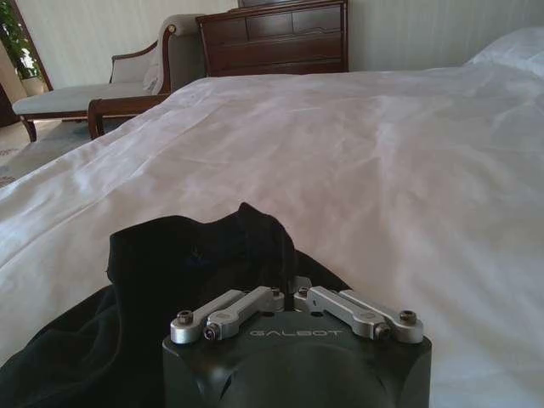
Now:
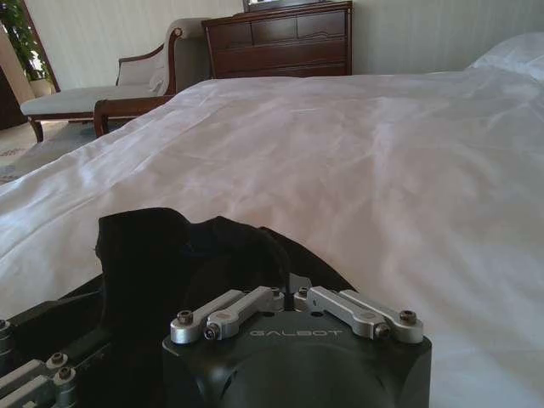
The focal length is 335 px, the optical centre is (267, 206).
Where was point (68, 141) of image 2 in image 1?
[62, 140]
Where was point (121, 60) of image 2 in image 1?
[114, 58]
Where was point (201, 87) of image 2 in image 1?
[197, 86]
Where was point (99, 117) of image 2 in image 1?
[94, 117]
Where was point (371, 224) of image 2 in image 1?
[379, 232]
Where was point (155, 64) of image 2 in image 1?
[148, 61]
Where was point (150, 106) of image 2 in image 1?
[146, 106]
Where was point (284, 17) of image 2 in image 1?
[279, 12]
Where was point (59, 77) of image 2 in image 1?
[52, 76]
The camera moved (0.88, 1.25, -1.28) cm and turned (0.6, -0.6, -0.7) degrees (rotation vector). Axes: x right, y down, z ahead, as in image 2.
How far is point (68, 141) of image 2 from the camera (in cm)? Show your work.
In image 1: (62, 140)
Lens distortion: small
Corrected for the turn = (62, 140) rotated by (-0.6, 0.6, 0.7) degrees = (68, 142)
Parallax in y = 142 - 141 = 1 px, too small to triangulate
Depth by eye ≈ 319.4 cm
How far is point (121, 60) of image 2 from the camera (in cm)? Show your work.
In image 1: (114, 58)
Lens distortion: small
Corrected for the turn = (114, 58) rotated by (-0.6, 0.6, 0.7) degrees = (121, 61)
Parallax in y = 61 - 60 = 1 px, too small to triangulate
Depth by eye ≈ 333.6 cm
